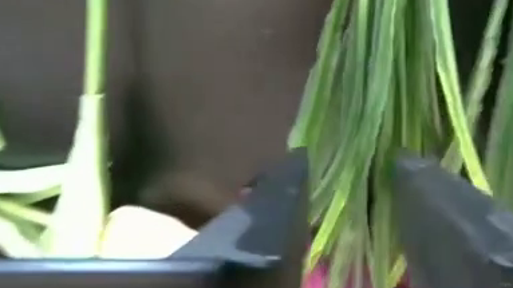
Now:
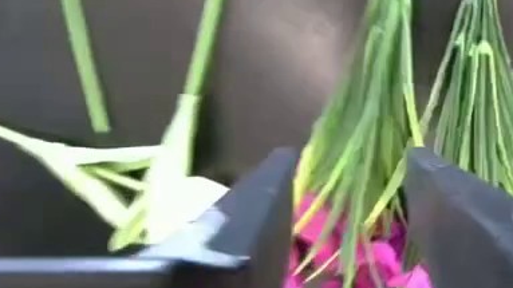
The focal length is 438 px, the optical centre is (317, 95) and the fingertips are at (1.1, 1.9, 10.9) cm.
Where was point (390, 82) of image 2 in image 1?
[408, 55]
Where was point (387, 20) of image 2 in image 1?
out of view
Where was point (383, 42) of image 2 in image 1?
out of view
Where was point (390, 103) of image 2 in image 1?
[411, 91]
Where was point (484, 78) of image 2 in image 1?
out of view
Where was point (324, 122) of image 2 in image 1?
[305, 125]
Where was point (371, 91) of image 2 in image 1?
[376, 69]
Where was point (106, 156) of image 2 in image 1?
[6, 184]
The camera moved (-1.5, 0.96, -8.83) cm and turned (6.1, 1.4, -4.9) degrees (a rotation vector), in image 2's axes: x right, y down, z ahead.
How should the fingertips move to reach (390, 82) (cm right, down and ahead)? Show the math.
In image 1: (408, 55)
Lens distortion: small
Without the rotation = (408, 55) rotated by (-6.1, -1.4, 4.9) degrees = (398, 109)
Parallax in y = 109 - 82 = 27 px
Pixels from centre = 109 - 95 = 14 px
Depth = (focal length * move down - pixels from centre * move ahead) / parallax = (438 * 0.96 - 14 * (-8.83)) / 27 = (420.48 - (-123.62)) / 27 = 544.1 / 27 = 20.2 cm
Right of the camera = (x - centre x) * depth / focal length = (390 - 317) * 20.2 / 438 = 3.4 cm
Down from the camera = (y - centre y) * depth / focal length = (82 - 95) * 20.2 / 438 = -0.6 cm
From the fingertips = (right, down, depth) - fingertips = (3.4, -0.6, 20.2) - (1.1, 1.9, 10.9) = (2.3, -2.5, 9.3) cm
Between the fingers? no
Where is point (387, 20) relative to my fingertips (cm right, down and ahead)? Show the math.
In image 1: out of view, so can't triangulate
Depth by eye ≈ 20.8 cm
Right of the camera = (x - centre x) * depth / focal length = (387 - 317) * 20.8 / 438 = 3.3 cm
Down from the camera = (y - centre y) * depth / focal length = (20 - 95) * 20.8 / 438 = -3.6 cm
From the fingertips = (right, down, depth) - fingertips = (3.3, -3.6, 20.8) - (1.1, 1.9, 10.9) = (2.2, -5.5, 9.9) cm
Between the fingers? no
